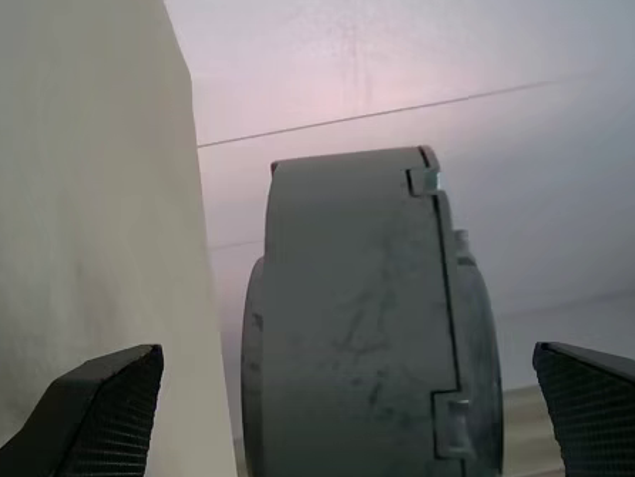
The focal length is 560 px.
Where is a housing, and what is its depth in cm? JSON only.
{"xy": [365, 396], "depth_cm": 8.4}
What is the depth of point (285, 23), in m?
0.805
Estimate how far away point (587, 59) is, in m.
0.880
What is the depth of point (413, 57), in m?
0.862
